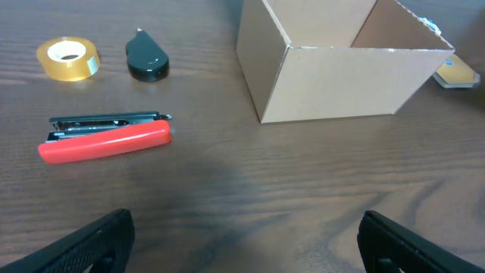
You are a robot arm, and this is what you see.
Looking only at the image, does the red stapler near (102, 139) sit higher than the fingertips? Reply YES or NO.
YES.
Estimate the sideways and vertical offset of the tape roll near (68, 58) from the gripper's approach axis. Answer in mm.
Left by 194 millimetres, then up by 31 millimetres.
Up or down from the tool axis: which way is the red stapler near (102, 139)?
Down.
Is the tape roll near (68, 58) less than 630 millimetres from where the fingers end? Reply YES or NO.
YES.
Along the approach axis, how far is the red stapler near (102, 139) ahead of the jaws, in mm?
Approximately 115 millimetres.
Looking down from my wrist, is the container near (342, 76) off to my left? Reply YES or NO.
NO.
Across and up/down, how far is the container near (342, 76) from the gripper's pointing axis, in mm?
Right by 94 millimetres, then up by 21 millimetres.
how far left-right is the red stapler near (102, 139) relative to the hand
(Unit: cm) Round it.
Left by 12 centimetres.
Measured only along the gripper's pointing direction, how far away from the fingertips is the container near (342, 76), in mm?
Approximately 167 millimetres.
